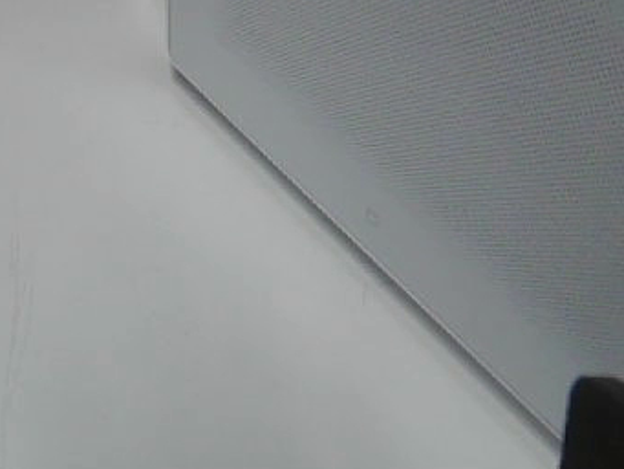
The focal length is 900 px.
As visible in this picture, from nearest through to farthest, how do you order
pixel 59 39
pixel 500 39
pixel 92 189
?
pixel 500 39
pixel 92 189
pixel 59 39

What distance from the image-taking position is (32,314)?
0.415m

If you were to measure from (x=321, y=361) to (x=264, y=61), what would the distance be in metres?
0.150

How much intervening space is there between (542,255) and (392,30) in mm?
104

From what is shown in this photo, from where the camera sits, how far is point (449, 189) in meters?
0.379

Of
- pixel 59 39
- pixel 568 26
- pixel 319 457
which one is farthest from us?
pixel 59 39

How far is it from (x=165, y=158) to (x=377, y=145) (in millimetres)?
140

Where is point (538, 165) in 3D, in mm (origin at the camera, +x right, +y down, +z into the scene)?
(80, -24, 334)

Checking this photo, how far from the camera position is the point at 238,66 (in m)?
0.469

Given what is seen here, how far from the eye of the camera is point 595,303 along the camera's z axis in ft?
1.121

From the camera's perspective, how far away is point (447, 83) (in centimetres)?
35.2

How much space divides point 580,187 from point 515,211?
3.6 centimetres

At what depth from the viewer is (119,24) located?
1.849 ft

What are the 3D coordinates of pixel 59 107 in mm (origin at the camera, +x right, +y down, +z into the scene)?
(-145, -74, 510)

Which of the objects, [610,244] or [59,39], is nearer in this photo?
[610,244]

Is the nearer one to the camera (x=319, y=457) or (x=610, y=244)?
(x=610, y=244)

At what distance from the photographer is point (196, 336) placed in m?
0.419

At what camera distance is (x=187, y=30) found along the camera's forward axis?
0.497m

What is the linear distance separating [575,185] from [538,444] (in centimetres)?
13.3

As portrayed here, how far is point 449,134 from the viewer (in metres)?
0.364

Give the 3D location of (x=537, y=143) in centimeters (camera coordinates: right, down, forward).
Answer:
(7.8, -3.2, 33.0)

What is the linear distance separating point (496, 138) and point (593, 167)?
4.1cm
